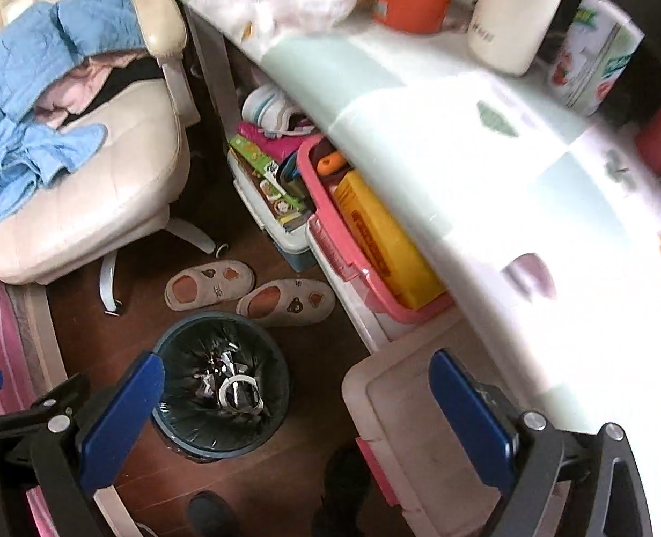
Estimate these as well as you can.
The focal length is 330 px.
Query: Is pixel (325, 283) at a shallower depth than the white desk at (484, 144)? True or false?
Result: false
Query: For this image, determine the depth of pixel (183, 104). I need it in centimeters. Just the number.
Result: 51.1
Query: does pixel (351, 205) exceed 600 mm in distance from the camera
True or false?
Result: false
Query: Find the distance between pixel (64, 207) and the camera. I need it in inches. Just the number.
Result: 16.9
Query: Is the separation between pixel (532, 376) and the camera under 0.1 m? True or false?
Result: false
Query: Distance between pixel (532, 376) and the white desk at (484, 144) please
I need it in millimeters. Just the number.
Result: 151
